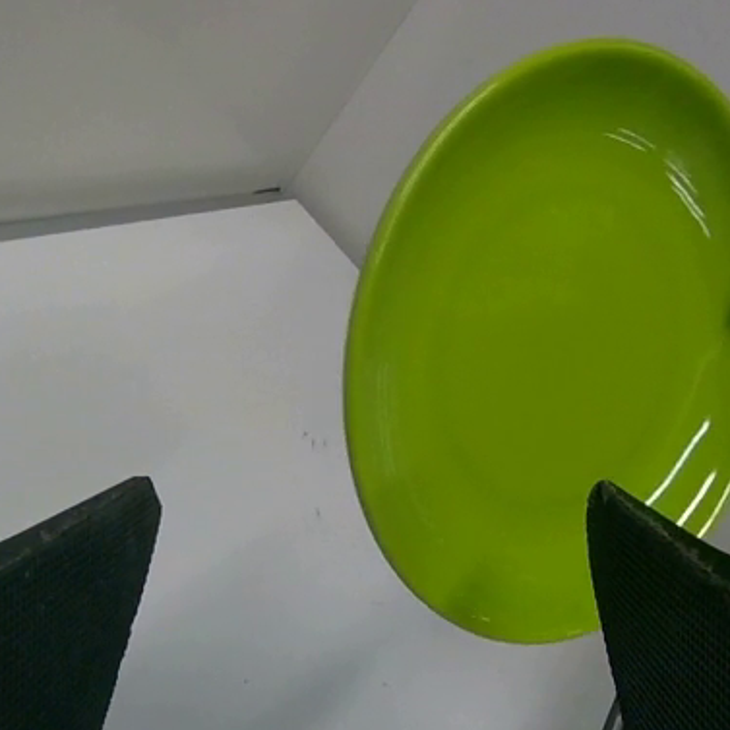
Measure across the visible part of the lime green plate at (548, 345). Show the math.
True size ≈ 14.1 cm
Opposite edges: (551, 639), (575, 43)
Size in pixels = sqrt((575 - 551)^2 + (639 - 43)^2) = 596 px
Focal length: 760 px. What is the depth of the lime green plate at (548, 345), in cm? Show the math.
Distance from the camera = focal length * true size / size in pixels = 760 * 14.1 / 596 = 18.0 cm
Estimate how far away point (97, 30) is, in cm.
58.0
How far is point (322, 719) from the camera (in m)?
0.57
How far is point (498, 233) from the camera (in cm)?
18.1
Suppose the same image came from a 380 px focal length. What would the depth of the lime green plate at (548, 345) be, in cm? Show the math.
Distance from the camera = focal length * true size / size in pixels = 380 * 14.1 / 596 = 9.0 cm
